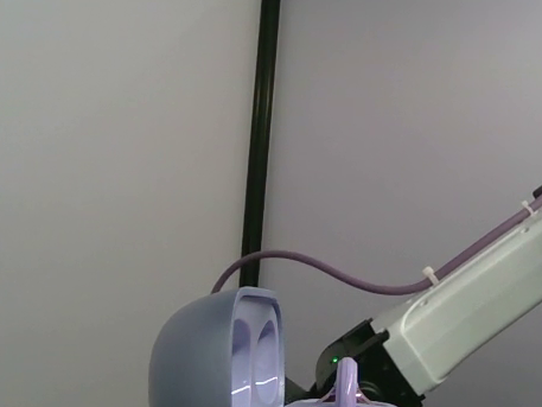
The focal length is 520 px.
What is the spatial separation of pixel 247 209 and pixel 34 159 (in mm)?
447

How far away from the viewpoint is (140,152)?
87.7cm

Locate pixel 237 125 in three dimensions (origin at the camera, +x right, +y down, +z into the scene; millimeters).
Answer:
(-63, -158, 1057)

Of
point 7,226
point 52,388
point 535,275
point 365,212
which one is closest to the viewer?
point 535,275

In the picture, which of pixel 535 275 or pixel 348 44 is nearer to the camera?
pixel 535 275

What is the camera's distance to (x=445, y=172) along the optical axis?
84.7 centimetres

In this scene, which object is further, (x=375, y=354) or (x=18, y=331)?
(x=18, y=331)

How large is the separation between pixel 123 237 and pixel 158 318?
167mm

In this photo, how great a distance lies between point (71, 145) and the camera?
78.4 centimetres

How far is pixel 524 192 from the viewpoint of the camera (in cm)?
76.2

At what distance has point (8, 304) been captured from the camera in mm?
736

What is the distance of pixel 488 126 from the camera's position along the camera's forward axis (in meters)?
0.801

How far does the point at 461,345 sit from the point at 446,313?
2.5cm

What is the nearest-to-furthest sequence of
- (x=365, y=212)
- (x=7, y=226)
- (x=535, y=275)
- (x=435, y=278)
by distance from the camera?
(x=535, y=275) → (x=435, y=278) → (x=7, y=226) → (x=365, y=212)

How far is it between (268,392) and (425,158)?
2.000ft

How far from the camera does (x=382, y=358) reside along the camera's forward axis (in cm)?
35.2

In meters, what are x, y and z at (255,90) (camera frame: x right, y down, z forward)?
(-0.029, -0.234, 1.083)

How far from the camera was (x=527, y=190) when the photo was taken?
0.760 meters

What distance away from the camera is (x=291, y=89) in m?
1.055

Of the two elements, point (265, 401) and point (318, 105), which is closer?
point (265, 401)

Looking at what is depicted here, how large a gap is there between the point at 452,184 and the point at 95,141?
0.570 metres

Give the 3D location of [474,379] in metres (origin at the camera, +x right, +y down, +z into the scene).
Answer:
(0.331, 0.286, 0.804)

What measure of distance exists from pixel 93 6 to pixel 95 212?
0.999 feet
